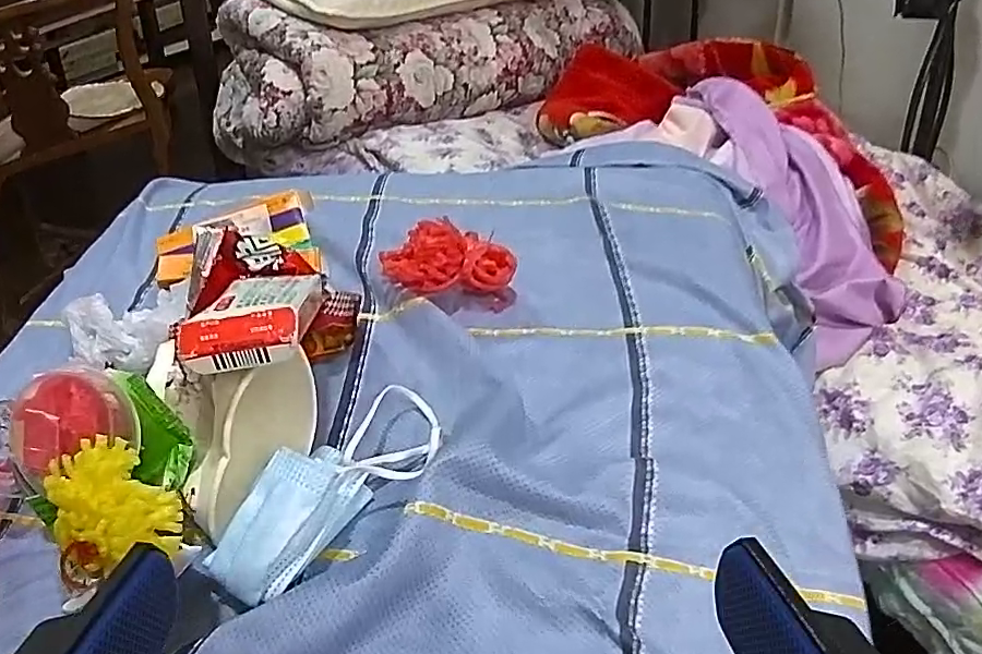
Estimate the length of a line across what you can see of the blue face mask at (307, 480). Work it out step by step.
Actual size ≈ 4.2 cm
Endpoints: (280, 449), (346, 526)
Size in the image = √((346 - 280)² + (526 - 449)²) = 101 px
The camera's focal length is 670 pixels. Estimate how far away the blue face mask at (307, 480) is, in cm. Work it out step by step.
Distance = focal length × actual size / size in the image = 670 × 4.2 / 101 = 27.9 cm
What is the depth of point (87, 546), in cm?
20.4
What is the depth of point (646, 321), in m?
0.42
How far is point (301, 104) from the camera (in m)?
1.01
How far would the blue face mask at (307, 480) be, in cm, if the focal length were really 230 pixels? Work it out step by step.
Distance = focal length × actual size / size in the image = 230 × 4.2 / 101 = 9.6 cm
